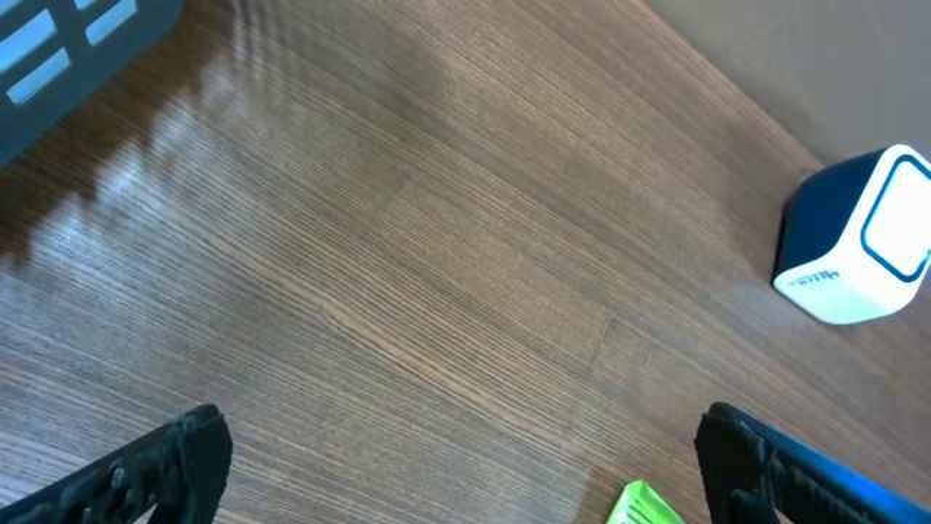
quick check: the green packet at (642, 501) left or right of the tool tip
right
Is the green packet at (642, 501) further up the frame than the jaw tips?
no
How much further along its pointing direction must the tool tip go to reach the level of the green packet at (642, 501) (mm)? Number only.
113
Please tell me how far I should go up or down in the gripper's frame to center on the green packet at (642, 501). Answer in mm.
down 171
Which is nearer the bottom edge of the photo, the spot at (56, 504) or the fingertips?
the spot at (56, 504)
